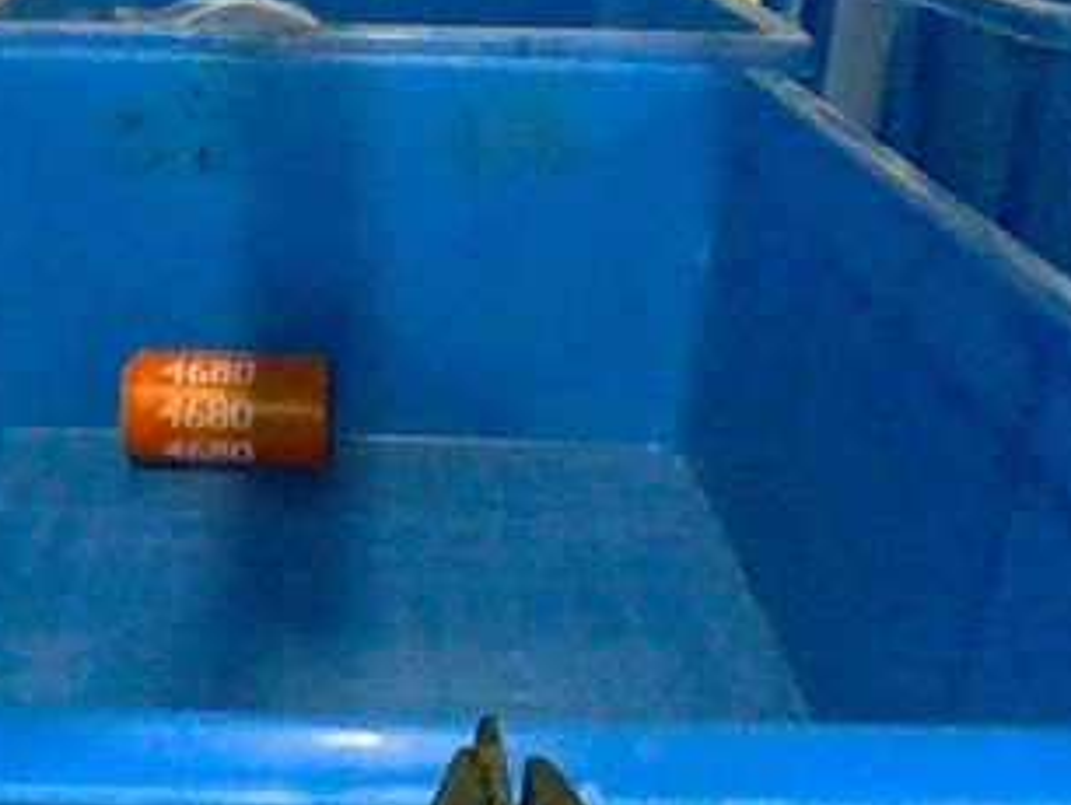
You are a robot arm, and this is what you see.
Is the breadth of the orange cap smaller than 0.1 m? yes
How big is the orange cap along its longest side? Best guess, 0.079 m.
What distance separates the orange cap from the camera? It's 0.543 m away.
